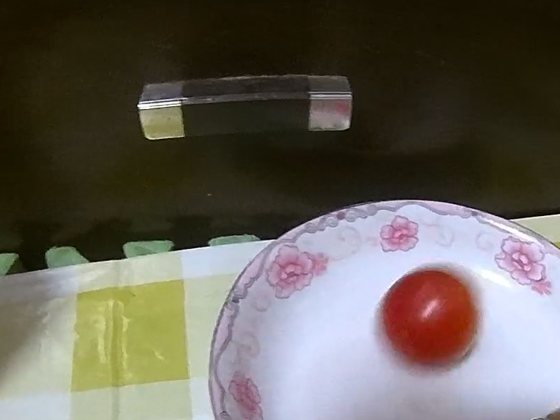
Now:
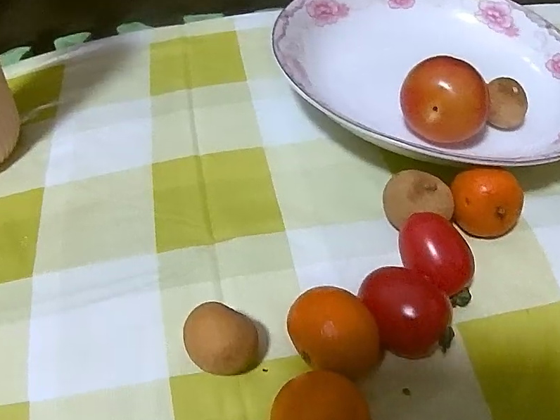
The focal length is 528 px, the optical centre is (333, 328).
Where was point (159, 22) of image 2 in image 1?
[94, 253]
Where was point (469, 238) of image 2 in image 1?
out of view
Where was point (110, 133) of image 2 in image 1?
out of view
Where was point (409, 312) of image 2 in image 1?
out of view
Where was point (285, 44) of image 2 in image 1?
[230, 355]
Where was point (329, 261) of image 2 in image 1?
out of view
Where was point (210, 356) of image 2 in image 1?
out of view
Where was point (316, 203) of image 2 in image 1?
out of view
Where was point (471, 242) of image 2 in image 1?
out of view
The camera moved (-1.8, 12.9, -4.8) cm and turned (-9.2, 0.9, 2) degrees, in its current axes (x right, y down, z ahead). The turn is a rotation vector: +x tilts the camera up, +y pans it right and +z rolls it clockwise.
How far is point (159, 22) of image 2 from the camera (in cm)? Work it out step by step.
Match in image 1: (94, 253)
Lens distortion: too large to triangulate
Estimated depth: about 30.7 cm
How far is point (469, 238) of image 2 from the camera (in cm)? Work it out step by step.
Match in image 1: out of view, so can't triangulate
Estimated depth: about 23.2 cm
